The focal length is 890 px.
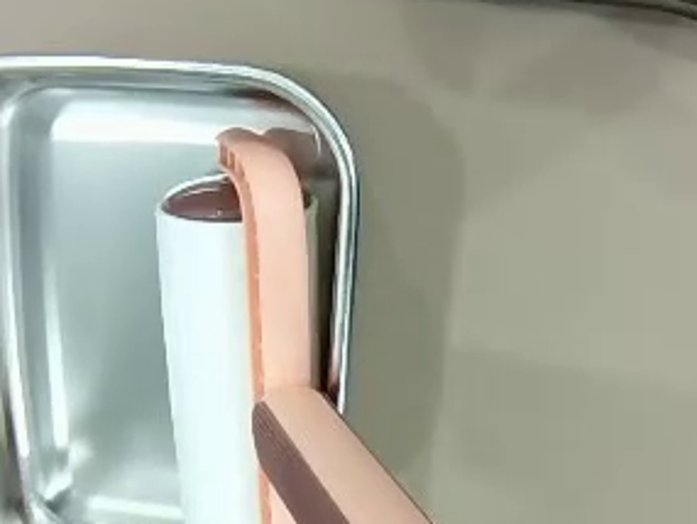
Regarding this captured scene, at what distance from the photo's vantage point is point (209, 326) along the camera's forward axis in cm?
22.9

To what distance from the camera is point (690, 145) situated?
0.816 ft

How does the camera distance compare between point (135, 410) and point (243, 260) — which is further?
point (135, 410)

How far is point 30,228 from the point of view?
274mm

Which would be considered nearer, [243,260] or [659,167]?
[243,260]

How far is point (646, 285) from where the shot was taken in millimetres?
263

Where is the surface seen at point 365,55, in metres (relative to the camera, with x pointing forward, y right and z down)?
(0.251, 0.005, -0.060)

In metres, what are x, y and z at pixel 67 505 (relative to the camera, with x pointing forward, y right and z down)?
(0.301, -0.103, 0.086)

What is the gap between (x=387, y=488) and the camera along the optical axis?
0.553ft

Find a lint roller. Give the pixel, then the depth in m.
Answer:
(199, 358), 0.232 m

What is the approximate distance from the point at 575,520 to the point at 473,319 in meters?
0.083

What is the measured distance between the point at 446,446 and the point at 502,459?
0.019 meters

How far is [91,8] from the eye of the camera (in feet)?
0.833

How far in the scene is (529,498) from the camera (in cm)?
28.7

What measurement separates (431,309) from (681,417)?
91 mm

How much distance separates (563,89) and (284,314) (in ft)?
0.345

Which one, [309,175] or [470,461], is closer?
[309,175]

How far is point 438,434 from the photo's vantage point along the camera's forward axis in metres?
0.283
